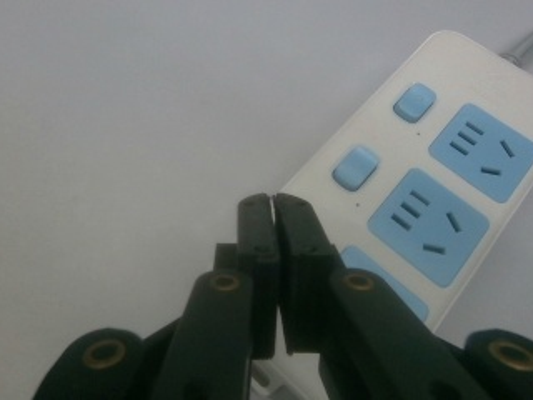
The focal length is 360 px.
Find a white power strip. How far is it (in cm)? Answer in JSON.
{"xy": [462, 159], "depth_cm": 14.2}
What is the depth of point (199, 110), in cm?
18.4
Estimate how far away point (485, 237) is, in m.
0.130
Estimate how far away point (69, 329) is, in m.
0.144
